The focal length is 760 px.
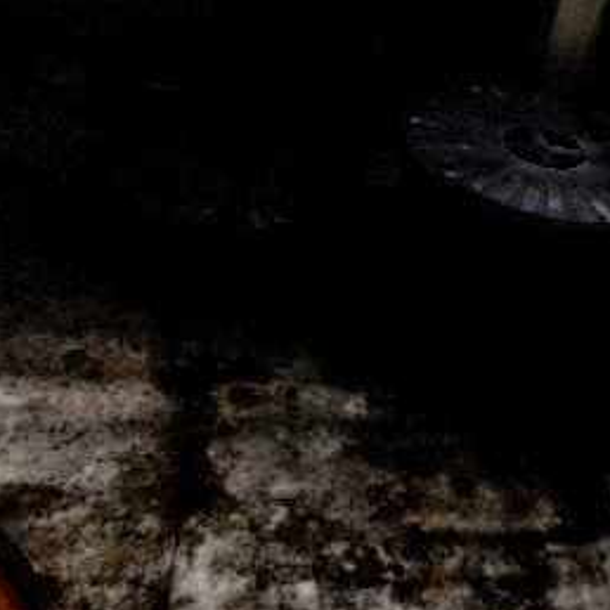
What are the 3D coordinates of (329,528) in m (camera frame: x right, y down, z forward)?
(0.22, 1.34, 4.89)

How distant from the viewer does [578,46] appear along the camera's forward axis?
5856 millimetres

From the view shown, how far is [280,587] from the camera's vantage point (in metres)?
4.60

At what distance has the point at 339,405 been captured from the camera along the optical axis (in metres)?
5.63

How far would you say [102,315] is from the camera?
6.21m

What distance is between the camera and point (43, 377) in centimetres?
573

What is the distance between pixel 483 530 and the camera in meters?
4.88

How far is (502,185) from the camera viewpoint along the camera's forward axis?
4.74 m

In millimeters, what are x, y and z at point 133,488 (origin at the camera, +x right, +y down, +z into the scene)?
(-941, 1066, 5083)

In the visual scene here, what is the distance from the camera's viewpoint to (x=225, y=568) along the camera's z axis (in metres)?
4.69

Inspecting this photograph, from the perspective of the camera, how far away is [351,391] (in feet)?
18.8

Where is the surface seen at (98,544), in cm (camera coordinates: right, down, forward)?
(-106, 130, 480)
